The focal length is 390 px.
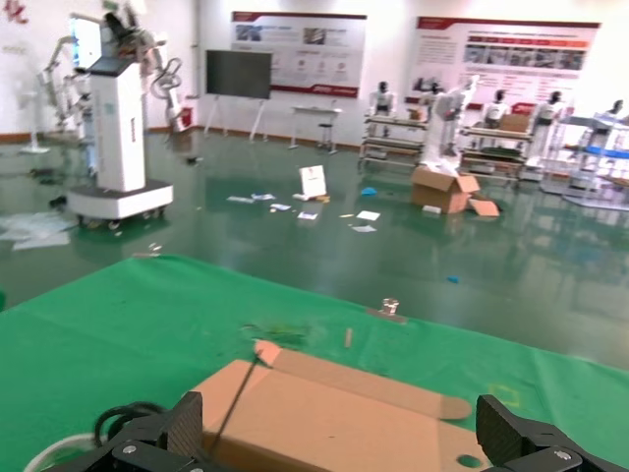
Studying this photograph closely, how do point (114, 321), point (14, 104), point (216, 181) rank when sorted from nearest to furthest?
point (114, 321), point (216, 181), point (14, 104)

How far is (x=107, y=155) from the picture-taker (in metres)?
2.787

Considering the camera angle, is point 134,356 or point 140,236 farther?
point 140,236

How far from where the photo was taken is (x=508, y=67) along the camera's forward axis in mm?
6380

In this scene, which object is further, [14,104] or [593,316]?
[14,104]

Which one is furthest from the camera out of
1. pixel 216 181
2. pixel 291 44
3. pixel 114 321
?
pixel 291 44

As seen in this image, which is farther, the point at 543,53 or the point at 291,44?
the point at 291,44

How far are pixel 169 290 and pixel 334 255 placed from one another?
88.77 inches

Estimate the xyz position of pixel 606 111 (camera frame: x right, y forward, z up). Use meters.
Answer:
(4.607, 6.041, 2.012)

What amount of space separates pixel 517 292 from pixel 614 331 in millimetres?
582

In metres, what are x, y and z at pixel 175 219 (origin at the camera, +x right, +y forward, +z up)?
(-1.193, 3.251, 0.157)

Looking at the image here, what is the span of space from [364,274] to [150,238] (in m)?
1.573

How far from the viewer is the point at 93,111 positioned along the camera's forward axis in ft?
8.817

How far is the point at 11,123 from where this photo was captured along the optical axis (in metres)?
5.108

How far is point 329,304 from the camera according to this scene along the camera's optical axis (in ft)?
2.389

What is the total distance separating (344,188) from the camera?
15.971 feet

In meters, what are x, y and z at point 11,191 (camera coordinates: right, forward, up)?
(-2.749, 3.427, 0.424)

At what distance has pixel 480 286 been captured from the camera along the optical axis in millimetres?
2704

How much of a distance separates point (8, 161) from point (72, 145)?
1316 millimetres

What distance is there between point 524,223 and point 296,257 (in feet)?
9.328

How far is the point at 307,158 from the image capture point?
21.042ft

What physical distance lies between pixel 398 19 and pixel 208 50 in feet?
11.595

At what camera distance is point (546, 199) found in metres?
5.462
